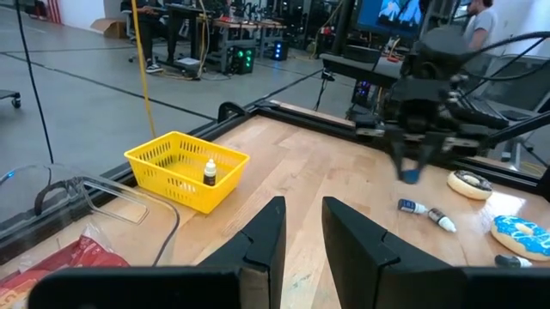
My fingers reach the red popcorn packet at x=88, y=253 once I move 190 millimeters to the left, 121 millimeters down and 119 millimeters forward.
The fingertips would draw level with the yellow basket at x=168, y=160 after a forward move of 348 millimeters.
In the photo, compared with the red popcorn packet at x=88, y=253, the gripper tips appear higher.
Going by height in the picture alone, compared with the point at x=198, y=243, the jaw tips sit higher.
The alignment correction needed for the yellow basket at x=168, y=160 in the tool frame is 197 millimeters to the left and 111 millimeters down.
